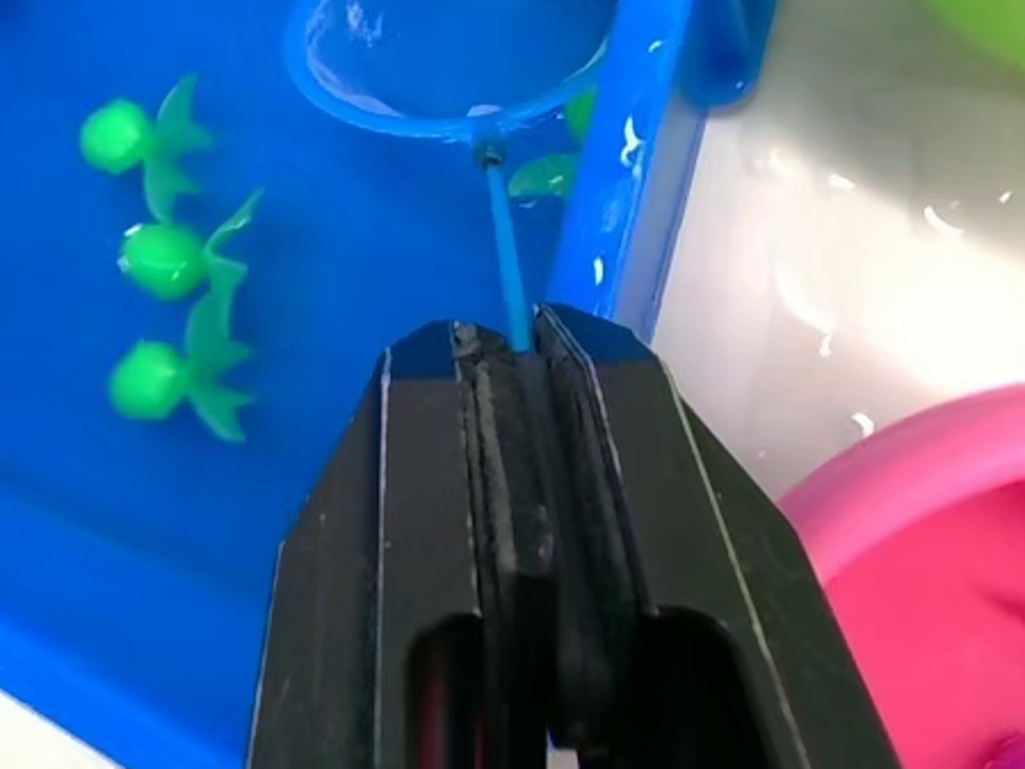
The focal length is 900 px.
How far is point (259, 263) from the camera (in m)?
0.214
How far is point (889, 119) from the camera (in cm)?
18.5
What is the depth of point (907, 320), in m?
0.179
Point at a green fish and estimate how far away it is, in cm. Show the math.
Position in the image: (124, 138)
Opposite edges: (135, 103), (173, 220)
Size in pixels = √((173 − 135)² + (220 − 103)²) = 123 px
True size ≈ 3.0 cm
Depth = focal length × true size / size in pixels = 900 × 3.0 / 123 = 22.0 cm
